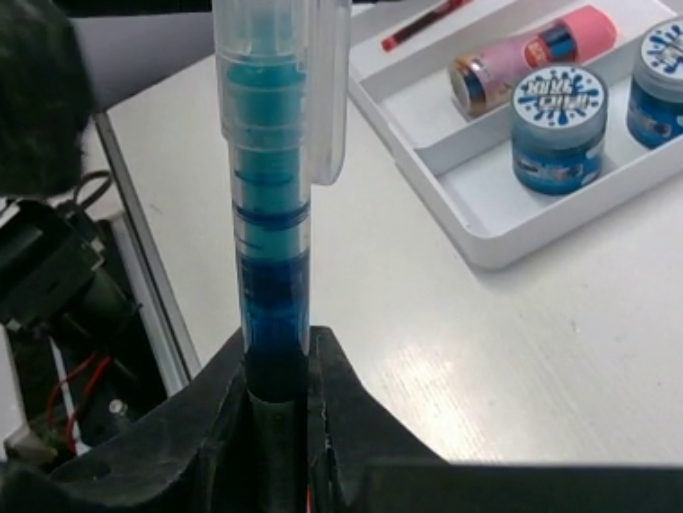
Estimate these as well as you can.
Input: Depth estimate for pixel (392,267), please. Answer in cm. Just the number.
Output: 52.2
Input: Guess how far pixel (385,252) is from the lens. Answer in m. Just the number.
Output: 0.530
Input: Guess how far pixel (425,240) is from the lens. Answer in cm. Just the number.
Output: 52.8
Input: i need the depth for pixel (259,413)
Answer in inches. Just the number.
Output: 4.4
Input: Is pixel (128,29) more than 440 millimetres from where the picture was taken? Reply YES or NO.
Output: YES
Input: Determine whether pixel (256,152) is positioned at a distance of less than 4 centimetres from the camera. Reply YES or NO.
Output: NO
